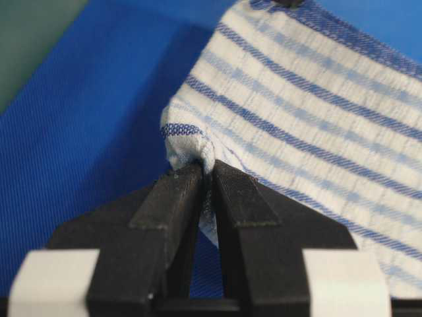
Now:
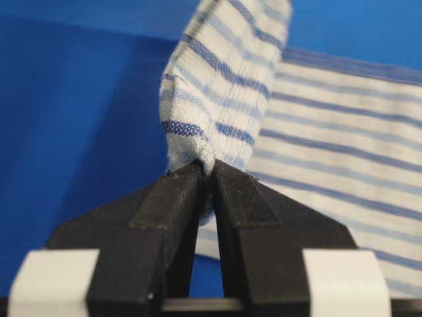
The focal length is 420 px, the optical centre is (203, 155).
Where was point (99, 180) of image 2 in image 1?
hidden
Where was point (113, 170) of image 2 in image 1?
hidden
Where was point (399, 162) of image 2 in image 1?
out of view
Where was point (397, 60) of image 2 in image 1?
out of view
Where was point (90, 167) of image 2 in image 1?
hidden
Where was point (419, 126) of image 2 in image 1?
out of view
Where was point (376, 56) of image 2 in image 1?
out of view
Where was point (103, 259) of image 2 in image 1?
on the gripper
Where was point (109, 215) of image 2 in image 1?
on the gripper
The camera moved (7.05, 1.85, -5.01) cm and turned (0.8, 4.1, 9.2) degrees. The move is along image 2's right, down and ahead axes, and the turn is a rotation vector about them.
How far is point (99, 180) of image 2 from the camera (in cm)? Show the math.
Match in image 1: hidden, so can't triangulate
Depth by eye ≈ 23.8 cm
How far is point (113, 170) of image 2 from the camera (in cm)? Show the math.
Match in image 1: hidden, so can't triangulate
Depth by eye ≈ 24.0 cm
